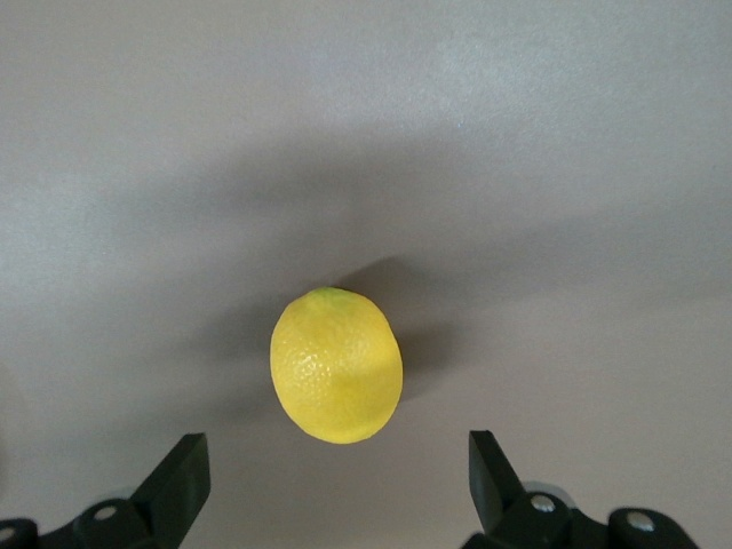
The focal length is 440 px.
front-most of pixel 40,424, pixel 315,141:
Pixel 315,141
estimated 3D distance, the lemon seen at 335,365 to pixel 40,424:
233 mm
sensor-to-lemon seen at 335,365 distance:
201 mm
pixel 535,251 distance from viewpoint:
236 mm
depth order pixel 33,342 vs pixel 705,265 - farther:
Pixel 33,342
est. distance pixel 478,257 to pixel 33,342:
278 mm
